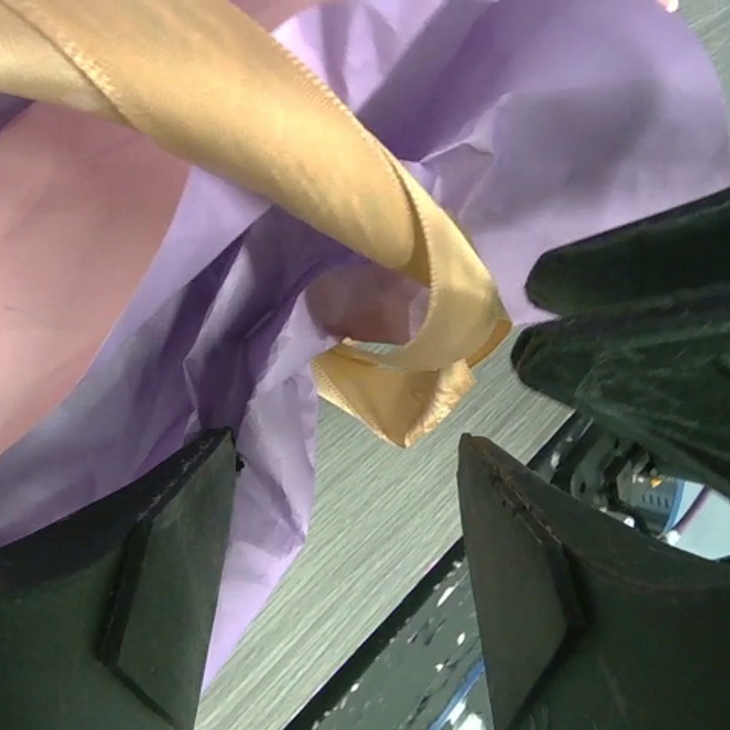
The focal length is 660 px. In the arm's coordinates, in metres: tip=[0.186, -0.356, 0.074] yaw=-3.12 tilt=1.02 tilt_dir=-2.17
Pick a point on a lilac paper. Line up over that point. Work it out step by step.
Lilac paper: at (542, 99)
Spot straight below the gripper: (318, 441)
Offset right in the image ≈ 0.044 m
Offset up in the image ≈ 0.080 m
Image right, in the arm's axes = (cos(yaw), sin(yaw)) = (cos(-3.12), sin(-3.12)) = (-1.000, -0.022)
Image up, in the arm's axes = (-sin(yaw), cos(yaw)) = (0.022, -1.000)
Move = offset right × image right + offset up × image up = 0.044 × (-1.000, -0.022) + 0.080 × (0.022, -1.000) = (-0.042, -0.081) m
Goal = tip + move = (0.186, -0.356) + (-0.042, -0.081) = (0.144, -0.437) m
Length of the move = √((-0.042)² + (-0.081)²) = 0.091 m
Lined up before moving (within 0.02 m)? 0.091 ≥ 0.02, so no
